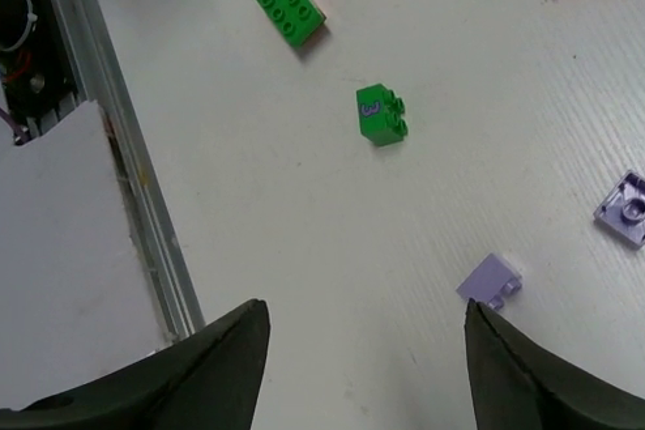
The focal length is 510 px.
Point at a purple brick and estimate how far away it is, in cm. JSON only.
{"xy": [494, 280], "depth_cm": 30.1}
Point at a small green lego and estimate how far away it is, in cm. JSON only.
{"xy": [383, 124], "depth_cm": 33.7}
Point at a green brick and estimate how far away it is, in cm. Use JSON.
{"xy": [285, 0], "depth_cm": 38.0}
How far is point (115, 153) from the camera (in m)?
0.48
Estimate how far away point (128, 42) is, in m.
0.48
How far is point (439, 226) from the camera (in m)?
0.35
